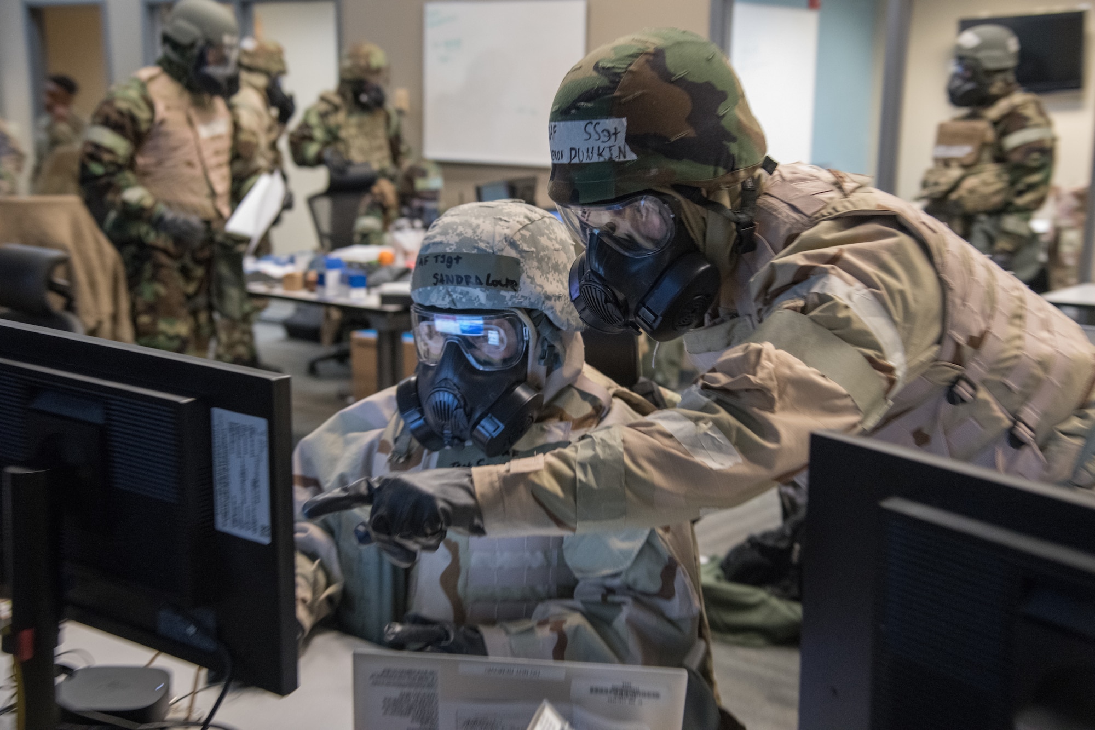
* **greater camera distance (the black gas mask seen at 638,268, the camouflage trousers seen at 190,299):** camouflage trousers
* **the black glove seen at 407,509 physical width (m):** 0.11
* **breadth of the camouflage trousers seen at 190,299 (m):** 0.52
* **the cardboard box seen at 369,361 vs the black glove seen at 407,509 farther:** cardboard box
